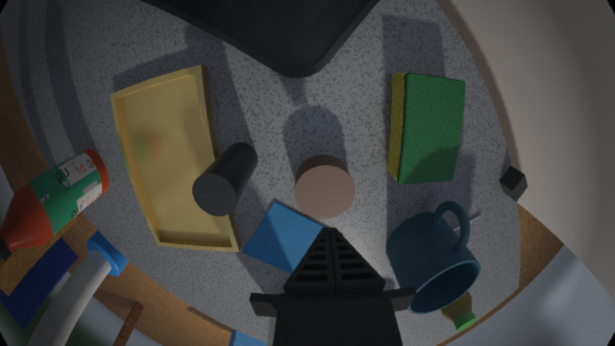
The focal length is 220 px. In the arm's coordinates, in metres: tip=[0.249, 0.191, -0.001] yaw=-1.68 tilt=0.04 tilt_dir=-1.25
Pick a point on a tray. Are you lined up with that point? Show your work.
Tray: at (172, 157)
Where the gripper would land: (325, 212)
Offset right in the image: about -0.151 m
Offset up in the image: about 0.050 m
Image right, in the arm's axes = (cos(yaw), sin(yaw)) = (cos(-1.68), sin(-1.68)) = (-0.109, -0.994)
Image up, in the arm's axes = (-sin(yaw), cos(yaw)) = (0.994, -0.109)
Move = offset right * image right + offset up * image up = -0.151 * (-0.109, -0.994) + 0.050 * (0.994, -0.109) = (0.066, 0.145) m
Target = tip + move = (0.249, 0.191) + (0.066, 0.145) = (0.315, 0.336) m
Distance to move = sqrt(0.066^2 + 0.145^2) = 0.159 m
Lined up (within 0.02 m)? 0.159 >= 0.02, so no
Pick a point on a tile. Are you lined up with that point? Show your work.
Tile: at (282, 237)
Where the gripper would land: (325, 212)
Offset right in the image: about -0.044 m
Offset up in the image: about -0.050 m
Image right, in the arm's axes = (cos(yaw), sin(yaw)) = (cos(-1.68), sin(-1.68)) = (-0.109, -0.994)
Image up, in the arm's axes = (-sin(yaw), cos(yaw)) = (0.994, -0.109)
Move = offset right * image right + offset up * image up = -0.044 * (-0.109, -0.994) + (-0.050) * (0.994, -0.109) = (-0.045, 0.049) m
Target = tip + move = (0.249, 0.191) + (-0.045, 0.049) = (0.204, 0.240) m
Distance to move = sqrt((-0.045)^2 + 0.049^2) = 0.067 m
Lined up (within 0.02 m)? 0.067 >= 0.02, so no
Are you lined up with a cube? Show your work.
Cube: at (513, 183)
Where the gripper would land: (325, 212)
Offset right in the image: about 0.247 m
Offset up in the image: about 0.014 m
Image right, in the arm's axes = (cos(yaw), sin(yaw)) = (cos(-1.68), sin(-1.68)) = (-0.109, -0.994)
Image up, in the arm's axes = (-sin(yaw), cos(yaw)) = (0.994, -0.109)
Move = offset right * image right + offset up * image up = 0.247 * (-0.109, -0.994) + 0.014 * (0.994, -0.109) = (-0.013, -0.247) m
Target = tip + move = (0.249, 0.191) + (-0.013, -0.247) = (0.236, -0.056) m
Distance to move = sqrt((-0.013)^2 + (-0.247)^2) = 0.247 m
Lined up (within 0.02 m)? 0.247 >= 0.02, so no
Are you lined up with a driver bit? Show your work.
Driver bit: at (472, 219)
Where the gripper would land: (325, 212)
Offset right in the image: about 0.206 m
Offset up in the image: about -0.048 m
Image right, in the arm's axes = (cos(yaw), sin(yaw)) = (cos(-1.68), sin(-1.68)) = (-0.109, -0.994)
Image up, in the arm's axes = (-sin(yaw), cos(yaw)) = (0.994, -0.109)
Move = offset right * image right + offset up * image up = 0.206 * (-0.109, -0.994) + (-0.048) * (0.994, -0.109) = (-0.070, -0.200) m
Target = tip + move = (0.249, 0.191) + (-0.070, -0.200) = (0.179, -0.009) m
Distance to move = sqrt((-0.070)^2 + (-0.200)^2) = 0.212 m
Lined up (within 0.02 m)? 0.212 >= 0.02, so no
